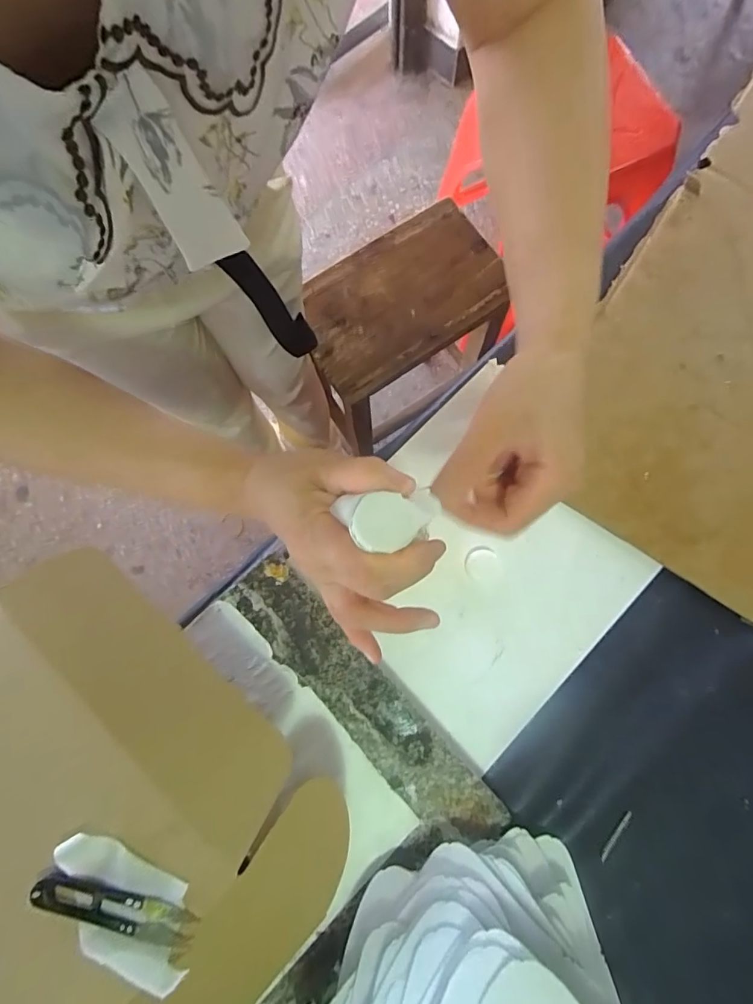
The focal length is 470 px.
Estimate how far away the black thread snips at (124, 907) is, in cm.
29.9
